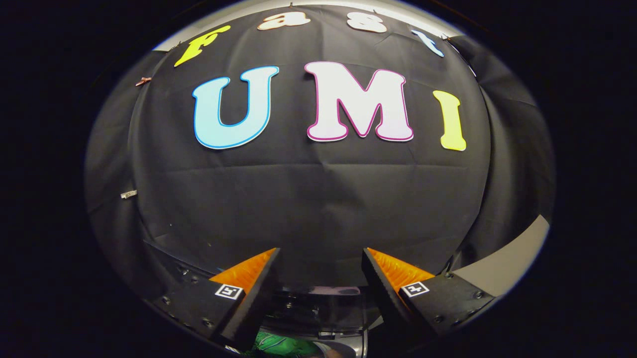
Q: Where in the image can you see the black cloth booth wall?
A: (318, 199)
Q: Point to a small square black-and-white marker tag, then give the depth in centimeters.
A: (229, 291), 6.0 cm
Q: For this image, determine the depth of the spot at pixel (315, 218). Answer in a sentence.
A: In camera coordinates, the spot at pixel (315, 218) has a depth of 51.4 cm.
